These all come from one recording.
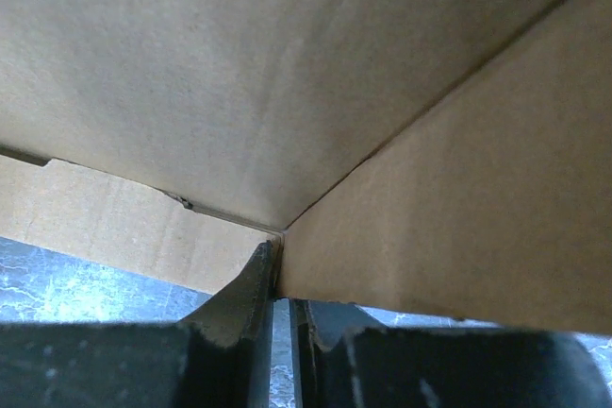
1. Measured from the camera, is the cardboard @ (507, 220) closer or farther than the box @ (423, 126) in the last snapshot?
closer
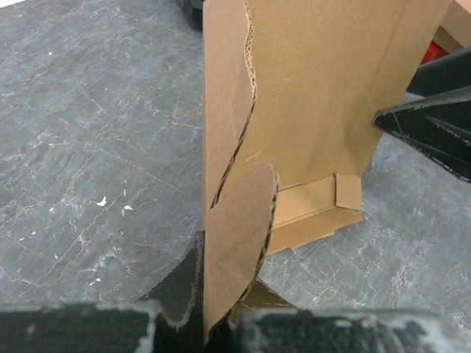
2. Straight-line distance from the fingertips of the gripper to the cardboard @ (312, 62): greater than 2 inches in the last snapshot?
yes
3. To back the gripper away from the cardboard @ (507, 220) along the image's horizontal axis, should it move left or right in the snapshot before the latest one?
left
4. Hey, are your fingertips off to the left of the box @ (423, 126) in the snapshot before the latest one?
yes
